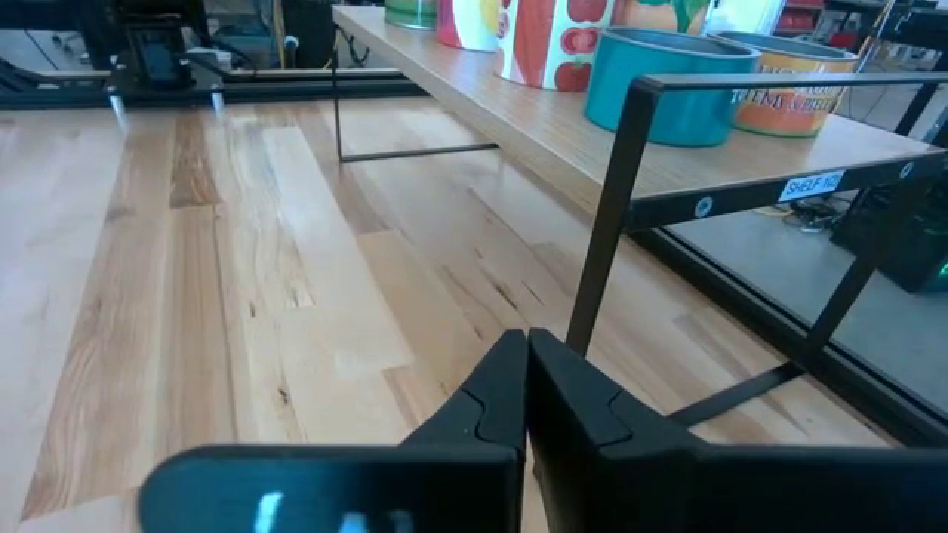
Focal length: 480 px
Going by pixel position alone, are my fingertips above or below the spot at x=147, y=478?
Above.
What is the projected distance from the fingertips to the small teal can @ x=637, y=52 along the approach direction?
9.3 centimetres.
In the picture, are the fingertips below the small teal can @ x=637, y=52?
Yes.
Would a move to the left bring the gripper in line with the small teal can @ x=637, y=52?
No.
